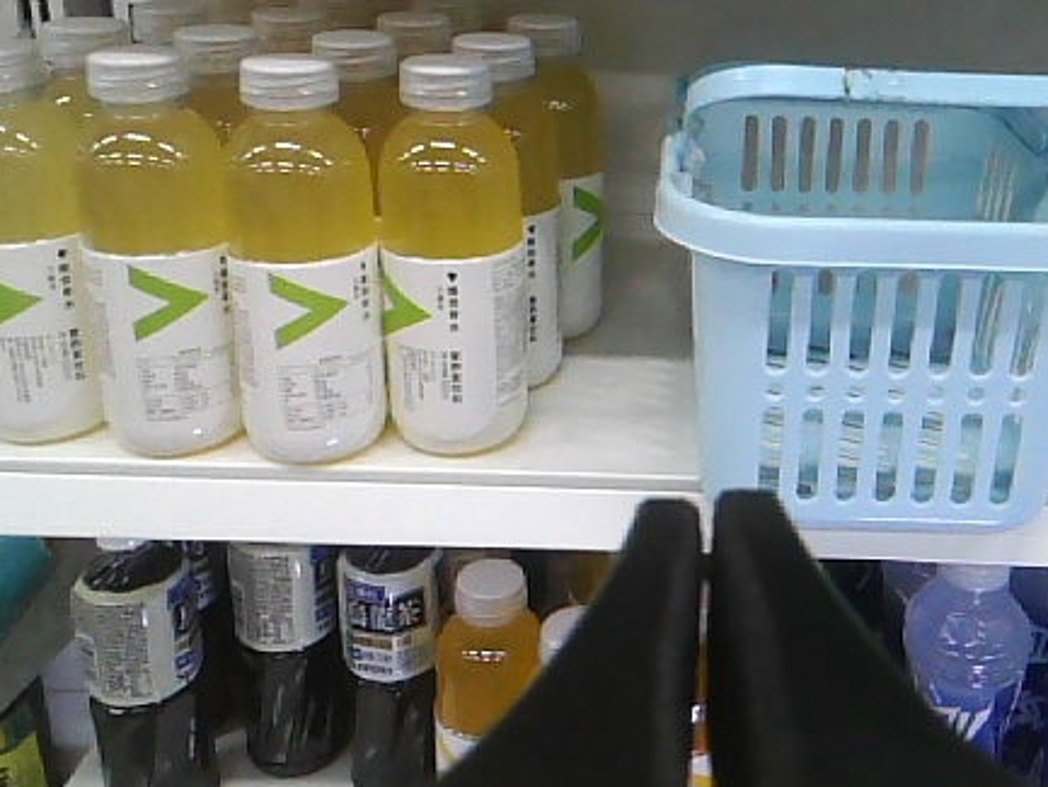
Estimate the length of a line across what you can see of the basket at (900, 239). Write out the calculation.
Actual size: about 19.8 cm
Opposite edges: (888, 530), (908, 70)
Size in the image = sqrt((908 - 888)^2 + (530 - 70)^2) = 460 px
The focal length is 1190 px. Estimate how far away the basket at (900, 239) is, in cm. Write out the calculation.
Distance = focal length * actual size / size in the image = 1190 * 19.8 / 460 = 51.2 cm
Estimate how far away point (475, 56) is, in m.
0.575
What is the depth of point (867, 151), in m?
0.703
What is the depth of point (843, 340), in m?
0.476
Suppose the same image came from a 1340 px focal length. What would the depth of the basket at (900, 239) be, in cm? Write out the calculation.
Distance = focal length * actual size / size in the image = 1340 * 19.8 / 460 = 57.7 cm
